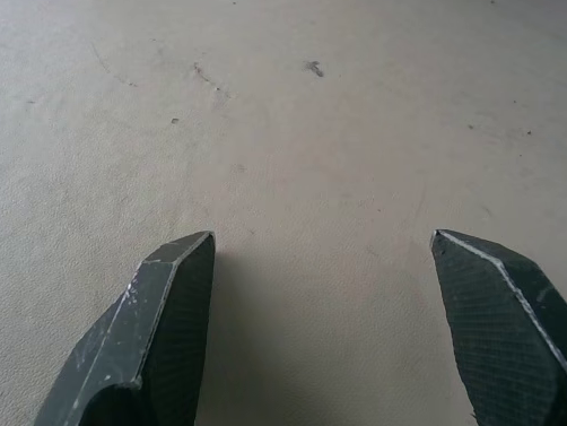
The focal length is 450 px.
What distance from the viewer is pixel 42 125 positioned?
12.7 centimetres

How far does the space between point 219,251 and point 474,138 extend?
92 mm

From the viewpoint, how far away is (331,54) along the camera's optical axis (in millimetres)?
164

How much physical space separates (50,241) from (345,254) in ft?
0.230

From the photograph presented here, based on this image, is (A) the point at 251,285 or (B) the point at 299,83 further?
(B) the point at 299,83

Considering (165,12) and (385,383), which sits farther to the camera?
(165,12)

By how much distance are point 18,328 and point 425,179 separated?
0.109 metres

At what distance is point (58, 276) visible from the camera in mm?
98

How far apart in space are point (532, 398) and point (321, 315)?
0.149 feet

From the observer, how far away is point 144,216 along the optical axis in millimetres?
111

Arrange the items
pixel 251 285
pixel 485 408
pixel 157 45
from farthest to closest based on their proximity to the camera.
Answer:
pixel 157 45 > pixel 251 285 > pixel 485 408

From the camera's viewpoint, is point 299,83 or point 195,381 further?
point 299,83

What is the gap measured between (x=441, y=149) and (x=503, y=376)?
0.270 ft

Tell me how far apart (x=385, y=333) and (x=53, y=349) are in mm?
69

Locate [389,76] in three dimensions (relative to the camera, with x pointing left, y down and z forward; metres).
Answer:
(-0.038, -0.049, 0.160)

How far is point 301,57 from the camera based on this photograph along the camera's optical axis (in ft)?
0.527

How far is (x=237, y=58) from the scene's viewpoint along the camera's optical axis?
156 millimetres

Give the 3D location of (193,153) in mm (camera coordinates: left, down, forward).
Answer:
(25, -17, 126)

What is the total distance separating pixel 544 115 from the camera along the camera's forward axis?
0.515 feet

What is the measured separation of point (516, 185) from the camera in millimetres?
133

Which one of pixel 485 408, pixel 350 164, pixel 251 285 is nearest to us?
pixel 485 408

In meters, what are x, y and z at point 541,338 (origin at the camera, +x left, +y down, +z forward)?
(-0.037, 0.018, 0.062)

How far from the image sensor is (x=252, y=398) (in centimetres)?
8.6
